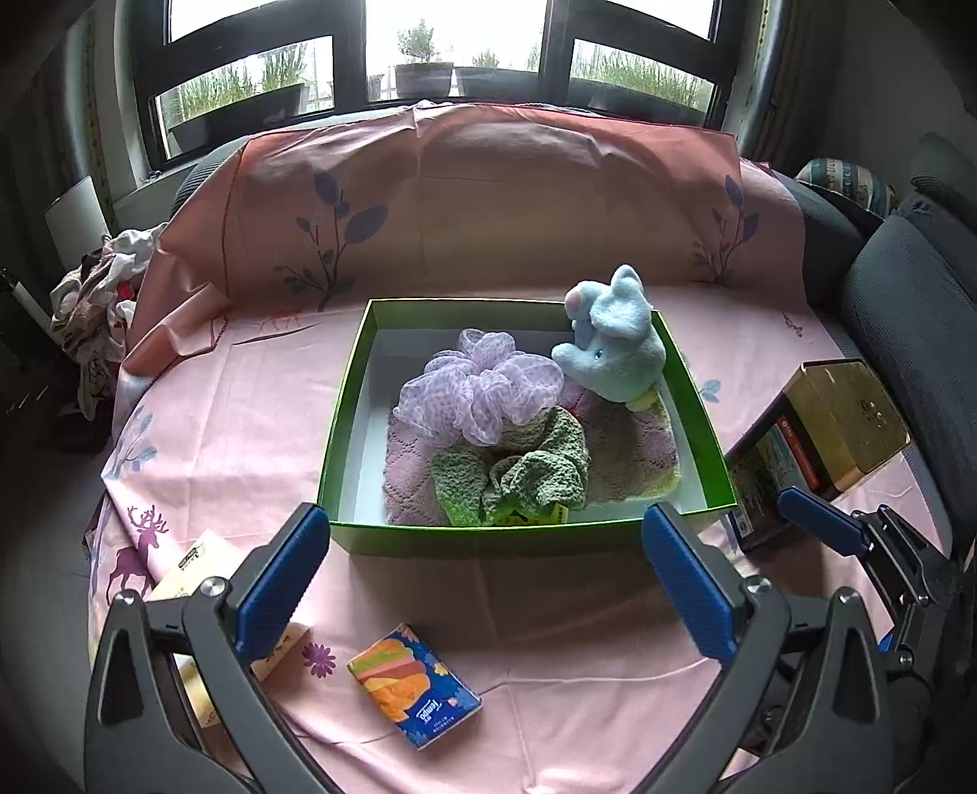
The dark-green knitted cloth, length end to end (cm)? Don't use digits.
ten centimetres
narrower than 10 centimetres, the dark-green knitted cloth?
yep
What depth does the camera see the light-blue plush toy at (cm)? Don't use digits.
twenty-five centimetres
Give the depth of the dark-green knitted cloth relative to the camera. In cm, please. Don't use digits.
twenty-two centimetres
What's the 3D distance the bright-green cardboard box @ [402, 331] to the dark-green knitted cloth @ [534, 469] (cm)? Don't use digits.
twenty centimetres
